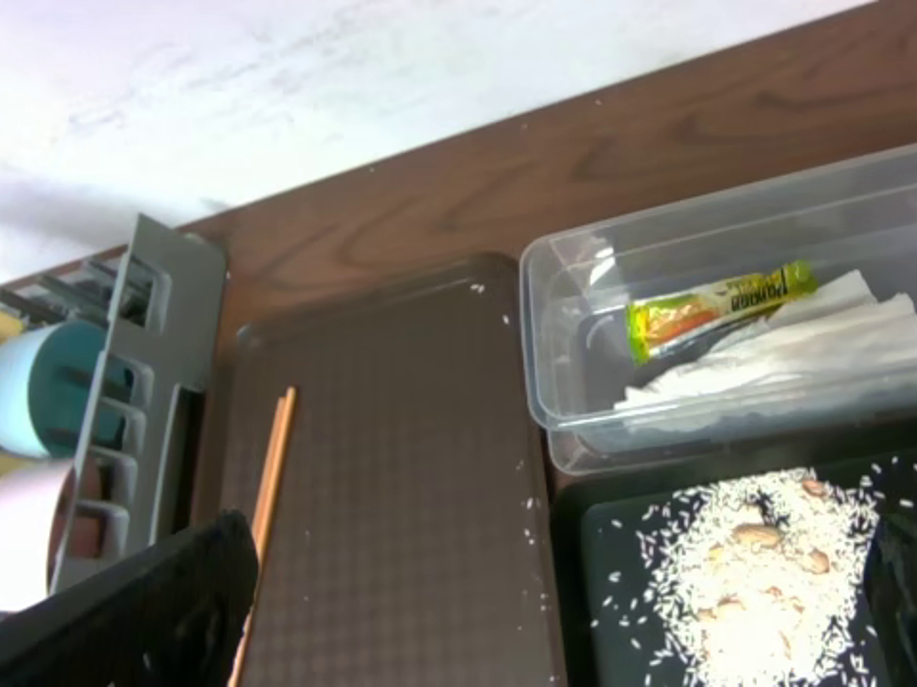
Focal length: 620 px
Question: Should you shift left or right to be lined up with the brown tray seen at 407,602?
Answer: left

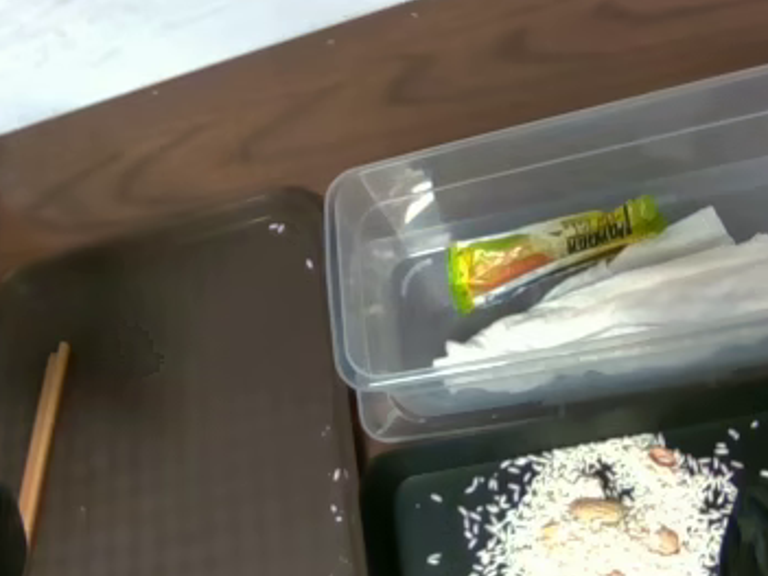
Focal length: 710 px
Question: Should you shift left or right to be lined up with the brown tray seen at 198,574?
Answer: left

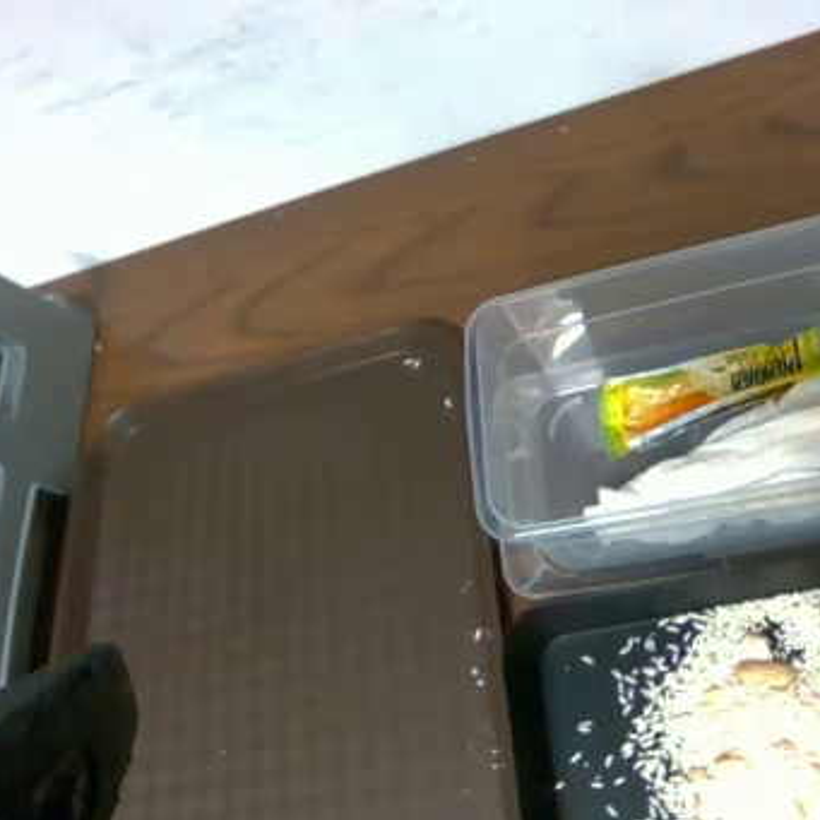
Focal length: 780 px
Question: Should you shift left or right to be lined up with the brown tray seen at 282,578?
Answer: left

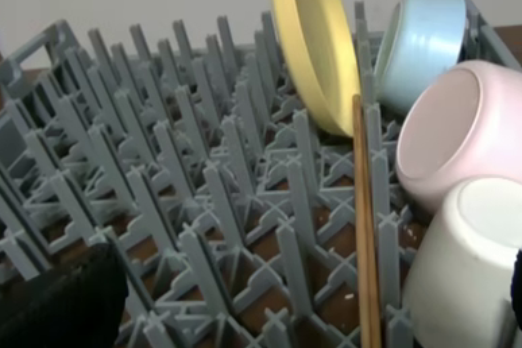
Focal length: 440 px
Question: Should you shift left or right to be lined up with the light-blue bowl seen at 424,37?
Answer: right

